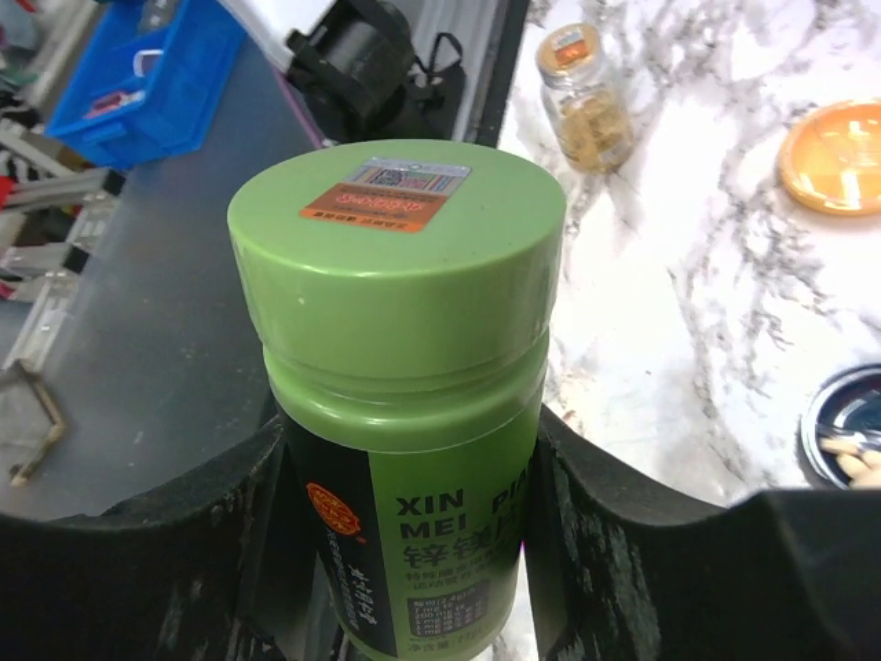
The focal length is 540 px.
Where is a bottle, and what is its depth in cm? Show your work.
Pixel: (582, 97)
Edges: (564, 27), (602, 173)
Size in the image = √((602 - 564)² + (173 - 27)²) = 151 px
Actual size ≈ 10.1 cm
Depth = focal length × actual size / size in the image = 540 × 10.1 / 151 = 36.1 cm
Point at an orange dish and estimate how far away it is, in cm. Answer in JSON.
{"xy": [830, 154], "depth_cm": 31.4}
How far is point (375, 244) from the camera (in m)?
0.065
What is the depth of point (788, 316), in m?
0.302
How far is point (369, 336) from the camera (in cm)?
6.5
